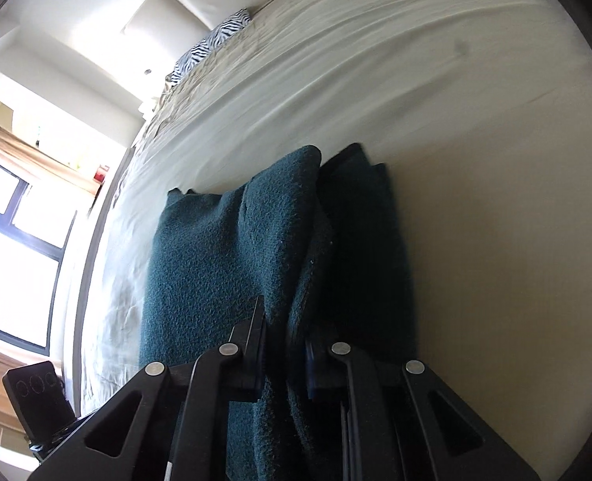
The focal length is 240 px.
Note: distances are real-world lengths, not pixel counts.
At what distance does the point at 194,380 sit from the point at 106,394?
2.089 feet

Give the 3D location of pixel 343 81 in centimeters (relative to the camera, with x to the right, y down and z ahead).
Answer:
(7.1, -22.5, 28.6)

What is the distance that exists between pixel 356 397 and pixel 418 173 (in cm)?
18.8

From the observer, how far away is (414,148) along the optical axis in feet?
0.65

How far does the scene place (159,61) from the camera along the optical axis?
1.32 meters

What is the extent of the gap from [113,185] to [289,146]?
6.280ft

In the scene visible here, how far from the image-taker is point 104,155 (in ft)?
5.71

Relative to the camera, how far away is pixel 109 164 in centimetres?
186.9

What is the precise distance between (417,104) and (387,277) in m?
0.19

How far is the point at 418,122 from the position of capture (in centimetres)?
20.1

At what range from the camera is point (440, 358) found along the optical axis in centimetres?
12.9

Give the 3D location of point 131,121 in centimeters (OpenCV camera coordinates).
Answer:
(-158.9, -116.9, 176.0)

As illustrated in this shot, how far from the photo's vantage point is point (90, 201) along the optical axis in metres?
1.84

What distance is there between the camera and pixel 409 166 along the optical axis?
19.4cm

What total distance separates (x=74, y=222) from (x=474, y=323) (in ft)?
9.75

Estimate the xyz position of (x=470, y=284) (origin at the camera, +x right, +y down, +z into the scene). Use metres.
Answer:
(0.123, 0.031, 0.136)

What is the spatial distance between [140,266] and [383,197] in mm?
451

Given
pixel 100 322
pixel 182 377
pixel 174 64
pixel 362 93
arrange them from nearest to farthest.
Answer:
pixel 182 377 → pixel 362 93 → pixel 100 322 → pixel 174 64

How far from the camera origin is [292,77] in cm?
37.5

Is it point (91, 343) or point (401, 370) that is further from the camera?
point (91, 343)

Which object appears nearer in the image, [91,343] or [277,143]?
[277,143]

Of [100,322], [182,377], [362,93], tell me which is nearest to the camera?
[182,377]

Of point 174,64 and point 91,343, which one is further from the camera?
point 174,64
